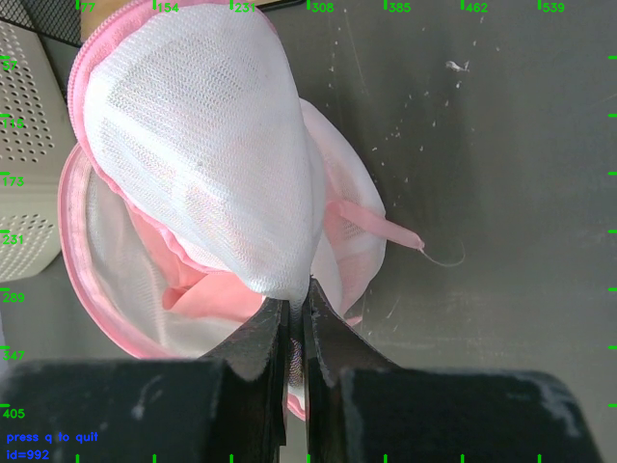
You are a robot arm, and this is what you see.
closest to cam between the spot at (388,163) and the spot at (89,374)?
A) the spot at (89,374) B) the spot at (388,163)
A
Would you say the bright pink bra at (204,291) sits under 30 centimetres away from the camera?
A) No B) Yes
B
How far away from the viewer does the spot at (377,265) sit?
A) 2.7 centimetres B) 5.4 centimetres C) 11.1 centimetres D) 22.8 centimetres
D
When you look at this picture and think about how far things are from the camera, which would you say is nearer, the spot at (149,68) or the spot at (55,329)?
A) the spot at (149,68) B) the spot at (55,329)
A
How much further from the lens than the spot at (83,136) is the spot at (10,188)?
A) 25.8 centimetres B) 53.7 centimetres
A
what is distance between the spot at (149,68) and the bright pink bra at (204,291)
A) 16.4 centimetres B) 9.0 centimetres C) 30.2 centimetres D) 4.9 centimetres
A
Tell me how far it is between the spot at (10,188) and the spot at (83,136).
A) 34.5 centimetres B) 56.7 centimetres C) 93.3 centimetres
A
